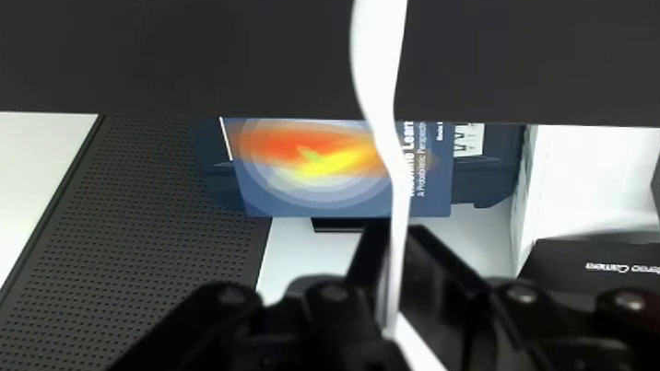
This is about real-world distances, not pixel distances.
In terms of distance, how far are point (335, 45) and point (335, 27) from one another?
0.036 feet

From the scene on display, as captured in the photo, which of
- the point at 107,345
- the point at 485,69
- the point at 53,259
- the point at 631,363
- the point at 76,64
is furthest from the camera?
the point at 53,259

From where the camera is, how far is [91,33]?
1.207 feet

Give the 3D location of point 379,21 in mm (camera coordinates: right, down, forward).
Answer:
(10, -34, 143)

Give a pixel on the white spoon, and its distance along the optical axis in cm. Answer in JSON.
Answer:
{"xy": [380, 19], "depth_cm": 14.3}

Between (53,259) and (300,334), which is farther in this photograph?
(53,259)

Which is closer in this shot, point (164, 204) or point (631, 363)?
point (631, 363)

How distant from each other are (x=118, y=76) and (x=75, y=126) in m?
0.623

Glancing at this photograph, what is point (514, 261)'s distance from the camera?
79.8 centimetres

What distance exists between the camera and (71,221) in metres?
0.874

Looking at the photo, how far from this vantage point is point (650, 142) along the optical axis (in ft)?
2.105

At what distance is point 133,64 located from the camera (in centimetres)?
38.0

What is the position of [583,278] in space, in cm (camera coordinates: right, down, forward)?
(24.1, 8.9, 67.0)

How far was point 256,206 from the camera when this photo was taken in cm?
79.2

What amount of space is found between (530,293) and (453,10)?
0.230m

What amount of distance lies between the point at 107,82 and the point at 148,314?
1.453 ft

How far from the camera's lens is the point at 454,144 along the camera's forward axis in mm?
740

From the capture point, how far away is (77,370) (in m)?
0.722
